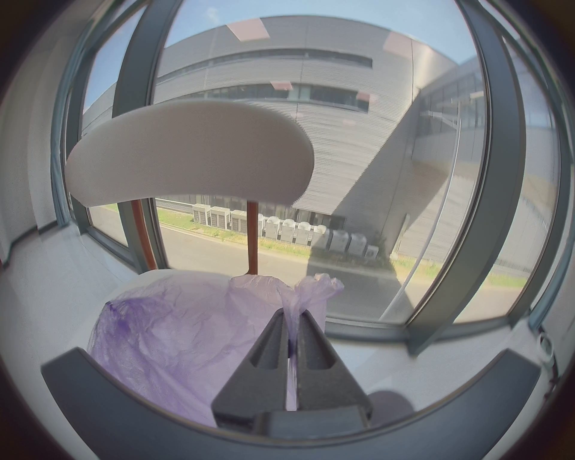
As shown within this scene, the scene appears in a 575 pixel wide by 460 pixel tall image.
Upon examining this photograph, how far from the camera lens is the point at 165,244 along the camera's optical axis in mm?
745

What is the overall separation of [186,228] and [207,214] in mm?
165

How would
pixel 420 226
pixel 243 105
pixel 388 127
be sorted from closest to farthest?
pixel 243 105 → pixel 388 127 → pixel 420 226

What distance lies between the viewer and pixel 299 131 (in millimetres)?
207

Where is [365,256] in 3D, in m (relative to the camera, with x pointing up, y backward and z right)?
(-0.099, -0.563, 0.304)

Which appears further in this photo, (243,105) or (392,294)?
(392,294)

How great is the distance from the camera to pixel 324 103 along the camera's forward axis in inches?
15.27

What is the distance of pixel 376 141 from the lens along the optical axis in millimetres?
406

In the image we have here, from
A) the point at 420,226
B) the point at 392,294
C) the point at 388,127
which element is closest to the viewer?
the point at 388,127

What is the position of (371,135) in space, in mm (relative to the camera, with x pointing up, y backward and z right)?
(296, -402, 260)

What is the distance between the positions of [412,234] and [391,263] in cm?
14.4

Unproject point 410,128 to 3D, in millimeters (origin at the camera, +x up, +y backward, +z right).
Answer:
(324, -358, 389)

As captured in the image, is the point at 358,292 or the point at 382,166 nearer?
the point at 382,166

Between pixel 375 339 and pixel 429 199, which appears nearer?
pixel 429 199

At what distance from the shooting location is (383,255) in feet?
1.787

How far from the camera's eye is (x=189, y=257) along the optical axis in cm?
77.8

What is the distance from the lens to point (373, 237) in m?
0.530

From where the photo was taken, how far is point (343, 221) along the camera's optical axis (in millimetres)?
533

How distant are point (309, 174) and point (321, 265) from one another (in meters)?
0.468

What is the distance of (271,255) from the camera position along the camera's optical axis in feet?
2.123

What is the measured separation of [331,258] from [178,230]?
2.423ft

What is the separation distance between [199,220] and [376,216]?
727mm

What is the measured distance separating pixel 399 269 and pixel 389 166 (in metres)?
0.412
